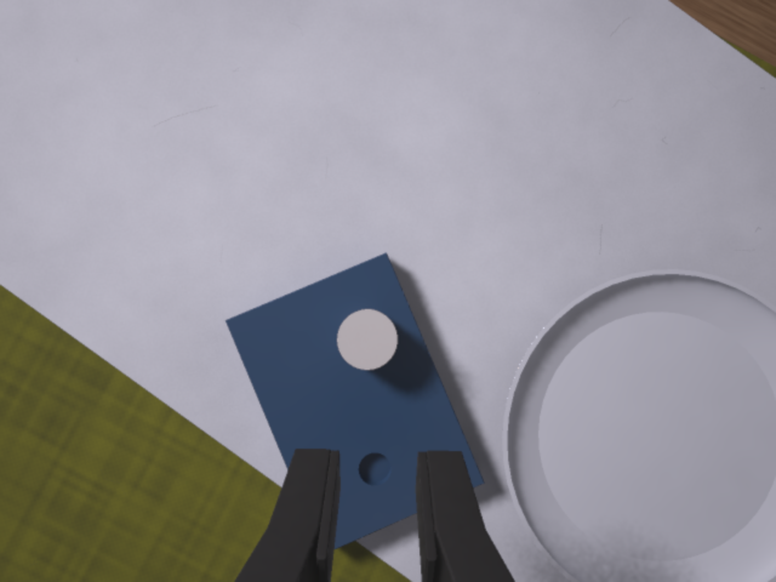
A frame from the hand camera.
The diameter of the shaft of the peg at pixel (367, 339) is 0.023 meters.
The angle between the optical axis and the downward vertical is 2 degrees.
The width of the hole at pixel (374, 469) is 0.013 meters.
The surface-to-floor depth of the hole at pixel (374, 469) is 0.005 meters.
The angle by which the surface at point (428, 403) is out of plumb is 90 degrees.
